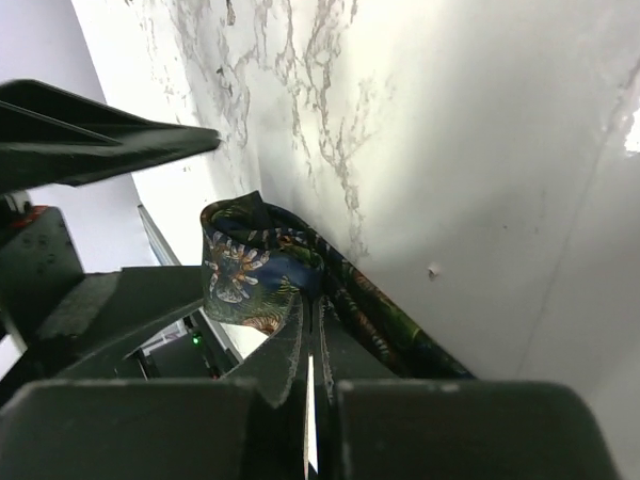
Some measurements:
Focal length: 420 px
Roughly how far is the spot at (45, 31) from the spot at (593, 271) in the actual scene in metres?
0.63 m

What distance is the spot at (228, 93) from the camera at in metres?
0.17 m

How much distance lies between the spot at (268, 144) and the spot at (214, 163), point to point in metres?
0.08 m

